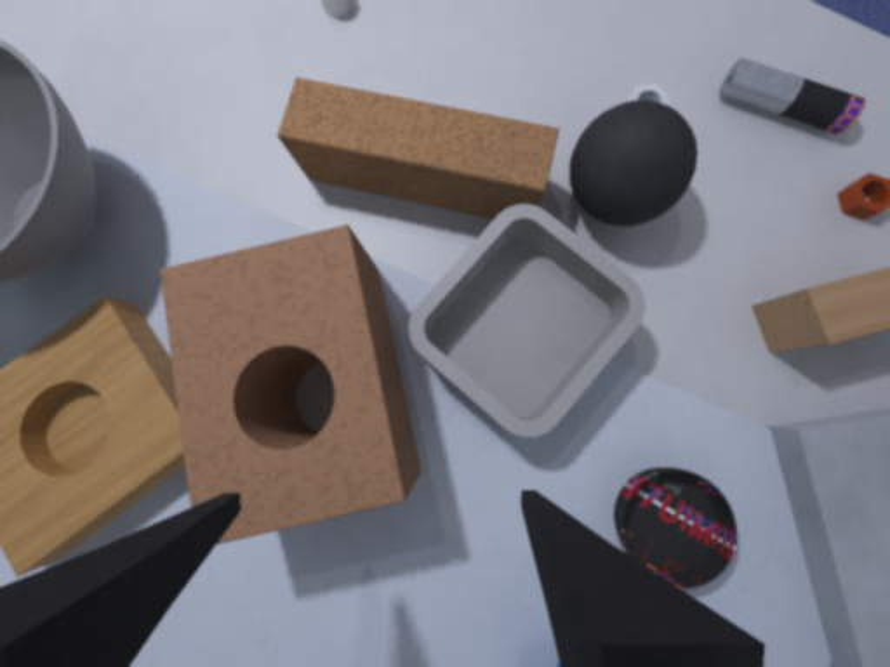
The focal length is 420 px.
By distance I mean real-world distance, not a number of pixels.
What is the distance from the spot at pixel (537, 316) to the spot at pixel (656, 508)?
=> ~0.11 m
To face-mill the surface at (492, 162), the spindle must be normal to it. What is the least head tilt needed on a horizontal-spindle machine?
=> ~90 deg
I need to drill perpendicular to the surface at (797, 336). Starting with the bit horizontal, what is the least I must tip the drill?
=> ~0 deg
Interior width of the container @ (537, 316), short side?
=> ~0.07 m
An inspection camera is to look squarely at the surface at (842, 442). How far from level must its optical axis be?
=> ~90 deg
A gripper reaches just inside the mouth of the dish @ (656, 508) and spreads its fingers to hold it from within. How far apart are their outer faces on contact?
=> ~0.05 m
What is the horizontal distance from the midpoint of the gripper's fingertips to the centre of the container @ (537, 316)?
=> ~0.08 m
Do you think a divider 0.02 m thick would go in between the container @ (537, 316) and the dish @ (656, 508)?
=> yes
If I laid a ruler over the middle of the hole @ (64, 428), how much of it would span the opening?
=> ~0.05 m
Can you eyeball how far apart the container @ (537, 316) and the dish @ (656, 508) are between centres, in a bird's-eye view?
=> ~0.12 m
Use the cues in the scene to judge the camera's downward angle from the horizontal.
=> ~81 deg
